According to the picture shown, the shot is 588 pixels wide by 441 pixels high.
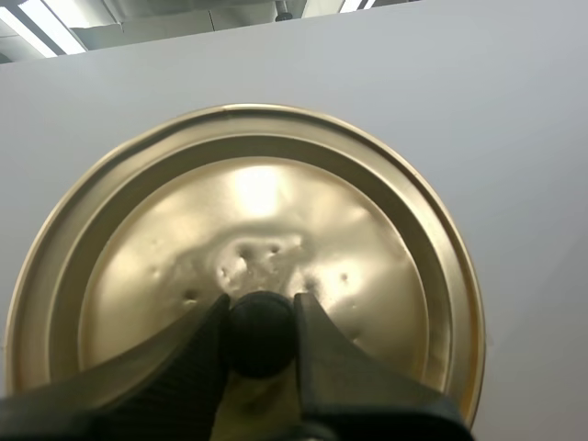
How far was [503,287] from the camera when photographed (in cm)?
46.8

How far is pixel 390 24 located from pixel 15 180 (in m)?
0.374

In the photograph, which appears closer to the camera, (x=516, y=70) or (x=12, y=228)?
(x=12, y=228)

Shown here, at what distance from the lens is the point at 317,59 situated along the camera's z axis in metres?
0.345

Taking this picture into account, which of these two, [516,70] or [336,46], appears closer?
[336,46]

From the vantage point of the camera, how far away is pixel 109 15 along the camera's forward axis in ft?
7.485

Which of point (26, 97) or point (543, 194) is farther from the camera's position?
point (543, 194)

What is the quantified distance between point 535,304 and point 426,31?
377mm

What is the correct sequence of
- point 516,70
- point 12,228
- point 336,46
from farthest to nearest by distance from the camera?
point 516,70 → point 336,46 → point 12,228

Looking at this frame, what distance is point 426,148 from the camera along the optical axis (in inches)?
16.68

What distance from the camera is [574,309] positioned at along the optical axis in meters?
0.485

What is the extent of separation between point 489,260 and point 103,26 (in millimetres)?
2833

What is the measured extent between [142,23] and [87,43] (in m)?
0.401

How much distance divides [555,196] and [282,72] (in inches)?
15.85

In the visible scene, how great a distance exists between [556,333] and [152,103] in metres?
0.571

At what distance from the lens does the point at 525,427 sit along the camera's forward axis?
482mm

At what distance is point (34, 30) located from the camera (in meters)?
1.989

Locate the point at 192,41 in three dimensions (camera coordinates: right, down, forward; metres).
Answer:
(-0.099, -0.162, 0.324)

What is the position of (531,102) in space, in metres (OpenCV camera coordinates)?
(0.302, -0.153, 0.462)

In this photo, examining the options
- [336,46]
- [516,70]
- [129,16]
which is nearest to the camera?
[336,46]

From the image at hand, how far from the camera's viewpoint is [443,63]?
38.2cm

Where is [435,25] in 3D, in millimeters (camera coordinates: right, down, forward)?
(142, -205, 373)

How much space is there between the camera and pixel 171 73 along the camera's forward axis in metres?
0.322
